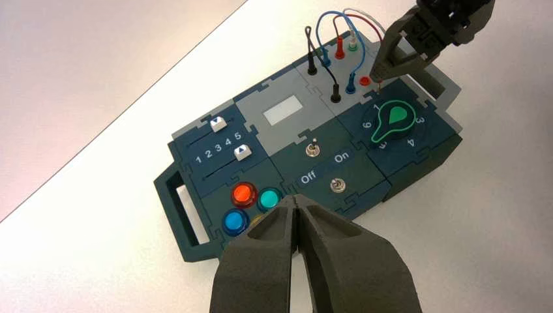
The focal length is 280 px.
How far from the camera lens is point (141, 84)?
1.700 ft

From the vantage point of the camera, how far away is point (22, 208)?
473 mm

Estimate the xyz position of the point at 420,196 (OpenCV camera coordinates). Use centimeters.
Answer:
(17.9, 4.7, 34.8)

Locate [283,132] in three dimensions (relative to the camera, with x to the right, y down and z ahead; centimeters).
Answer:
(0.9, -3.5, 36.4)

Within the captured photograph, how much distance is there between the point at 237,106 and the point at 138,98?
244 millimetres

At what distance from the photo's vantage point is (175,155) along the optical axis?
14.86 inches

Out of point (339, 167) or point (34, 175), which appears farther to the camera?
point (34, 175)

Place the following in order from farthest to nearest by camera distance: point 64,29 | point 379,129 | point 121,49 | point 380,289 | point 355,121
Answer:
point 121,49 > point 64,29 > point 355,121 > point 379,129 > point 380,289

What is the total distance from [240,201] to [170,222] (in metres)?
0.09

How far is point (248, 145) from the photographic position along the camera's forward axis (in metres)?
0.36

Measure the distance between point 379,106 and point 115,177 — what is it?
41.1cm

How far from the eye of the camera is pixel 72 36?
40.2 cm

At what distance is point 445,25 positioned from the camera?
209 millimetres

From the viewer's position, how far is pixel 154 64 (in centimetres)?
51.4

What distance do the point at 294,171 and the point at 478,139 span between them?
0.800 ft

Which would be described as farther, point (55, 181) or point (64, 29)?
point (55, 181)

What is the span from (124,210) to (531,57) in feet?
2.06

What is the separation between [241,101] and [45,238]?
1.237 feet

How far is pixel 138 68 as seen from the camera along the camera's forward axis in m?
0.50

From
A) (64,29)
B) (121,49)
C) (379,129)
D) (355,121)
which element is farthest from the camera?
(121,49)

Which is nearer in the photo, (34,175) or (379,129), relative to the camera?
(379,129)

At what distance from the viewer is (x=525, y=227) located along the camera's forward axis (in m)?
0.32

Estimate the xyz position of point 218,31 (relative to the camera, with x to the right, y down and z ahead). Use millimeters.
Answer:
(-113, -248, 547)
